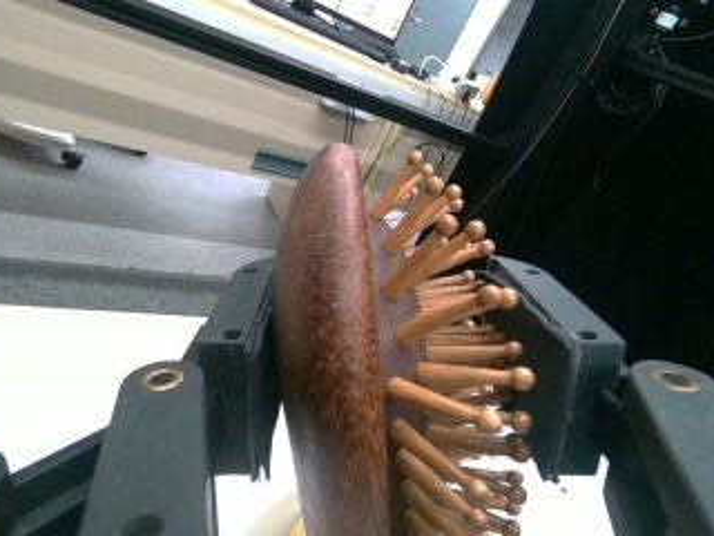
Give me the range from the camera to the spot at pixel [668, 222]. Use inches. 46.5 in
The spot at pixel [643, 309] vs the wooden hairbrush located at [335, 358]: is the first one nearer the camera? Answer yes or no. no
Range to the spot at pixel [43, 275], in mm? 1170 mm
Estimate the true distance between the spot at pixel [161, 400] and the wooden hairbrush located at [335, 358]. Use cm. 2.5 cm
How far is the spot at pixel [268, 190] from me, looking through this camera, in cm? 207.6 cm
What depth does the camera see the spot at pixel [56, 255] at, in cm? 123.4 cm
